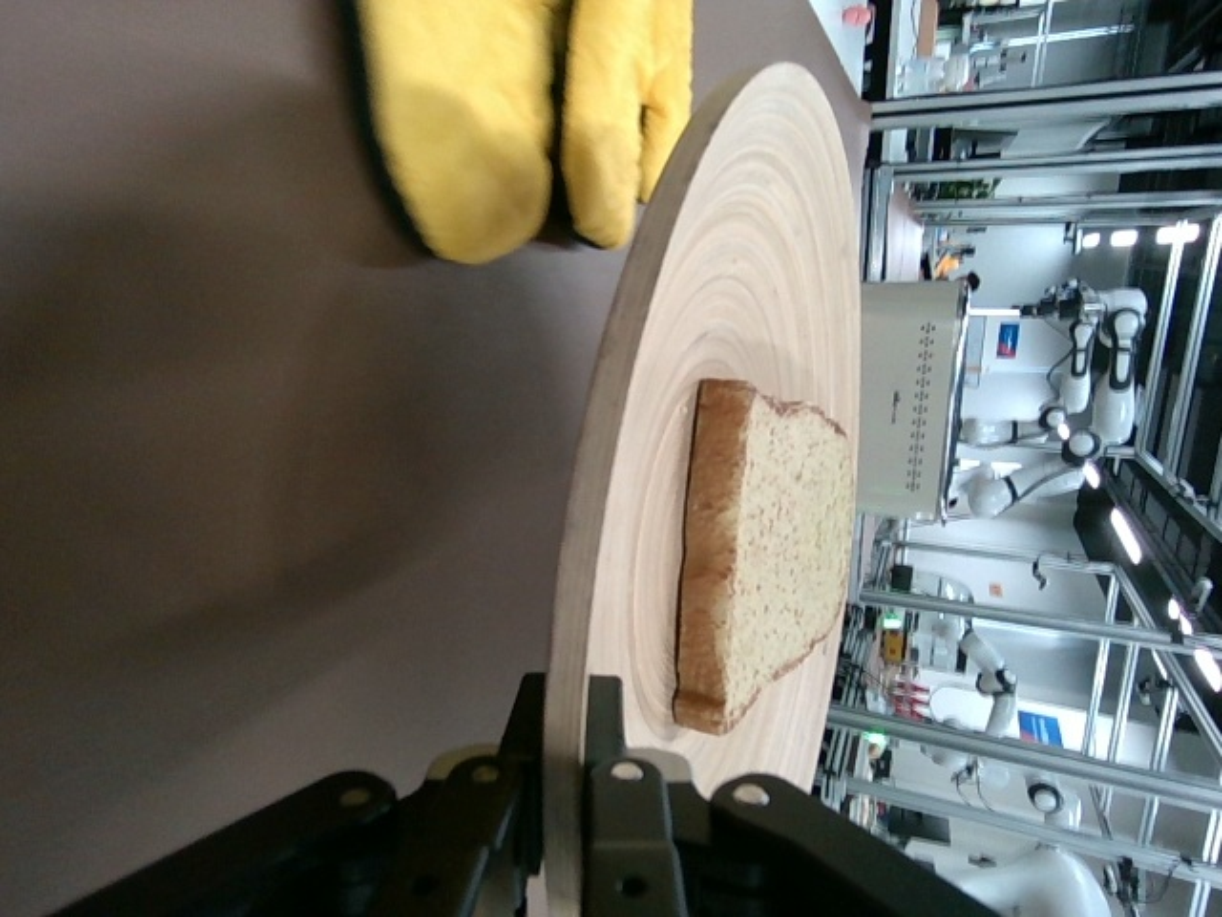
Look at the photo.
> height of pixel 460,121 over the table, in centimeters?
1.5 centimetres
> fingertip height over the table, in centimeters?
8.8 centimetres
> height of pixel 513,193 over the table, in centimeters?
1.7 centimetres
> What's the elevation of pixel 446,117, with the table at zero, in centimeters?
1.5 centimetres
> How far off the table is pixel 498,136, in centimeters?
1.6 centimetres
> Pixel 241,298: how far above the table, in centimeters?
0.0 centimetres
